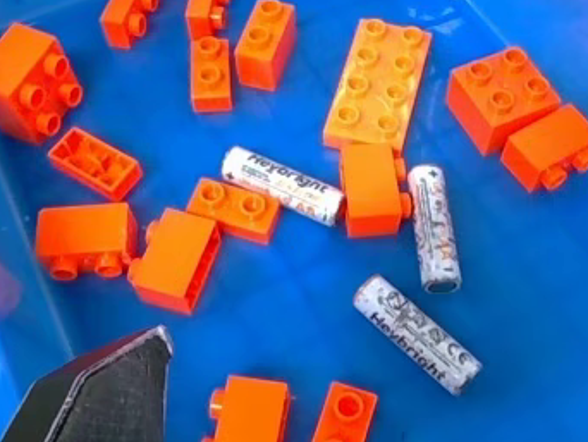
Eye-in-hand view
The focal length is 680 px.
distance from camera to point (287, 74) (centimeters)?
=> 28.3
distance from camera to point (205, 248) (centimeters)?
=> 23.0
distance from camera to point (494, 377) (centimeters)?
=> 22.1
